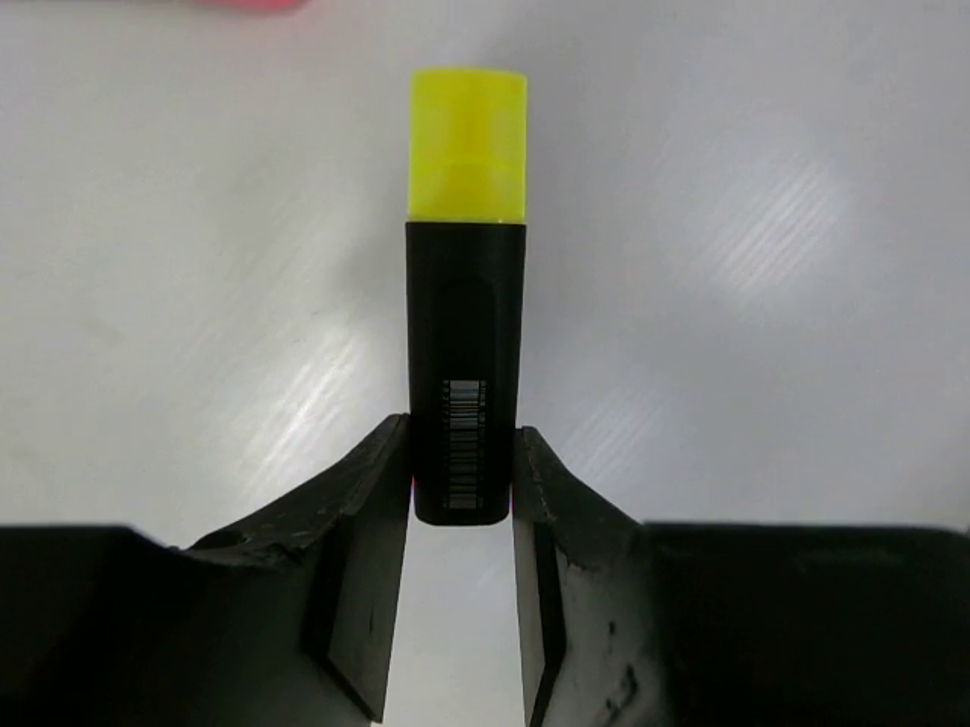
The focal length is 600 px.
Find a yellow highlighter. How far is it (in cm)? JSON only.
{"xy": [466, 174], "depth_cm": 12.8}
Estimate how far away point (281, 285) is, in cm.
23.5
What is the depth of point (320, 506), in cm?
9.0
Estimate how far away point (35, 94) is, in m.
0.213
